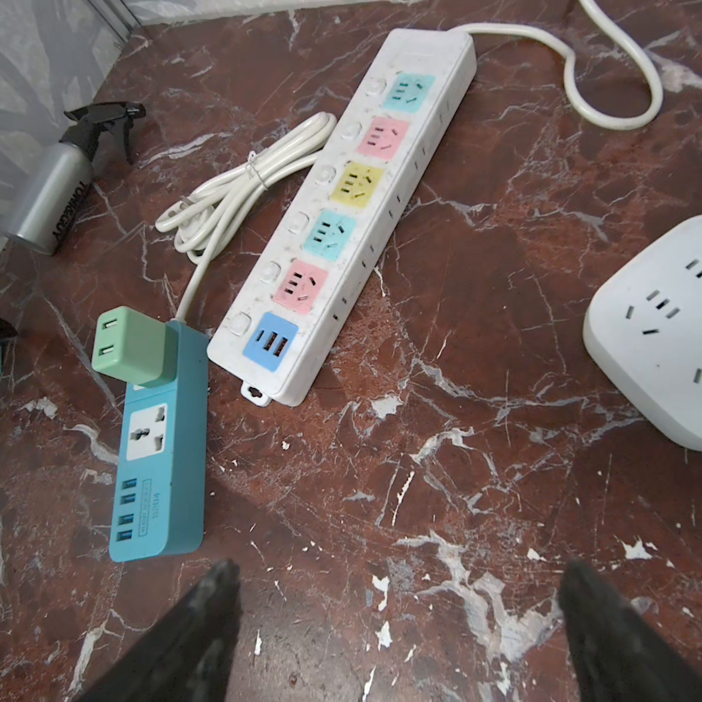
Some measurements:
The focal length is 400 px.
1. If you tore the picture into two strips with a vertical tear separating the long white power strip at (286, 315) from the blue power strip at (160, 474), which strip would the blue power strip at (160, 474) be on, the right or left strip?
left
2. Asked to hand over the right-hand one of the two as seen in the picture, which would you give, the long white power strip at (286, 315) or the pale green plug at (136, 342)?
the long white power strip
3. Suppose the image is mirrored so that its top and bottom trade places. Is the pale green plug then on the left or right side?
left
4. If this photo were printed on thin paper, held up to a light and viewed from the back, on which side would the blue power strip at (160, 474) be: left or right?
right
